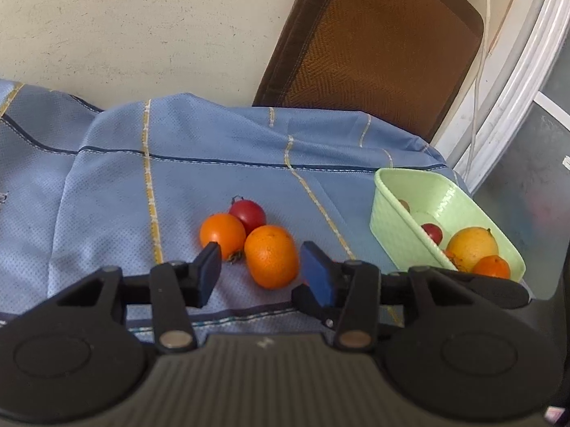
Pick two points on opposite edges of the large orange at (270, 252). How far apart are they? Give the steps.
Actual size ≈ 3.9 cm
Edge pixels: (263, 225), (279, 287)
Size in the image = √((279 - 263)² + (287 - 225)²) = 64 px
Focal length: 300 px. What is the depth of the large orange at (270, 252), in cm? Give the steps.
Depth = focal length × actual size / size in the image = 300 × 3.9 / 64 = 18.3 cm
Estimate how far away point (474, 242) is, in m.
0.235
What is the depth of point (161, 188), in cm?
23.0
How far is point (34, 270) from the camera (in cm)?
12.9
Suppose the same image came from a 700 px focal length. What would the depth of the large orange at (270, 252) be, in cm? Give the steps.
Depth = focal length × actual size / size in the image = 700 × 3.9 / 64 = 42.7 cm
